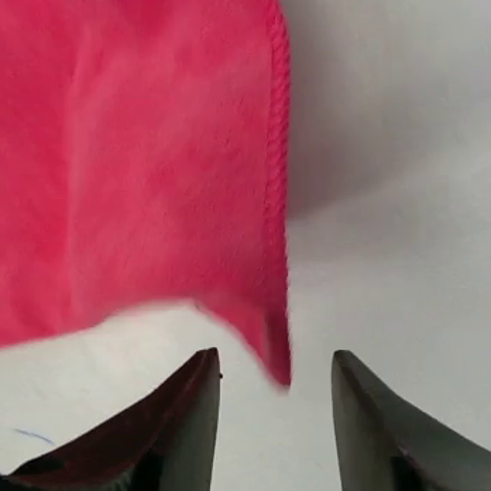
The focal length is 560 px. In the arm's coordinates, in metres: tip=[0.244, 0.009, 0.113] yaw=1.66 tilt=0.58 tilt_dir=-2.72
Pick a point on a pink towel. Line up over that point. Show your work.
Pink towel: at (52, 124)
Going straight down, the gripper lands at: (325, 263)
Gap right in the picture ≈ -0.117 m
Gap up in the picture ≈ 0.059 m
Picture right, in the arm's axes = (cos(yaw), sin(yaw)) = (cos(1.66), sin(1.66)) = (-0.089, 0.996)
Picture up, in the arm's axes = (-sin(yaw), cos(yaw)) = (-0.996, -0.089)
Move = gap right × picture right + gap up × picture up = -0.117 × (-0.089, 0.996) + 0.059 × (-0.996, -0.089) = (-0.048, -0.122) m
Target = tip + move = (0.244, 0.009) + (-0.048, -0.122) = (0.196, -0.113) m
Distance to move = √((-0.048)² + (-0.122)²) = 0.131 m
Already lined up (within 0.02 m)? 0.131 ≥ 0.02, so no
